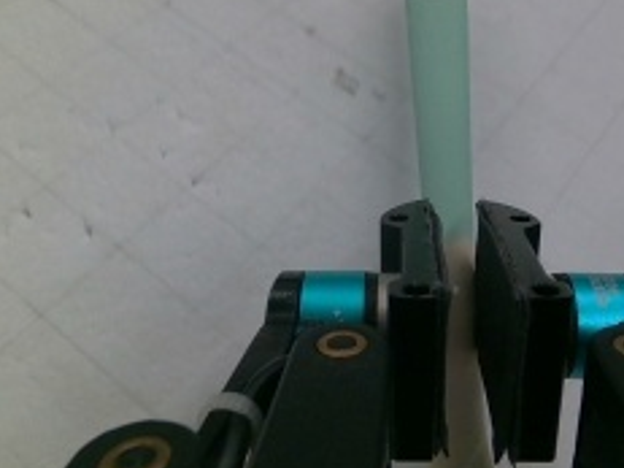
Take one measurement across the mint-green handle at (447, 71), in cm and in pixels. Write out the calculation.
Real size ≈ 1.1 cm
Edges: (411, 74), (468, 70)
Apparent size = √((468 - 411)² + (74 - 70)²) = 57 px
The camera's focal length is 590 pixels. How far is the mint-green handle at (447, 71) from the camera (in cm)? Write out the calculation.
Distance from the camera = focal length · real size / apparent size = 590 · 1.1 / 57 = 11.4 cm
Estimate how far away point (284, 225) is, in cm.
13.7
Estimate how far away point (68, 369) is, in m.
0.12
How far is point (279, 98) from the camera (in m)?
0.15
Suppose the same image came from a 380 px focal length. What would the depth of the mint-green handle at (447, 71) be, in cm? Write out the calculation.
Distance from the camera = focal length · real size / apparent size = 380 · 1.1 / 57 = 7.3 cm
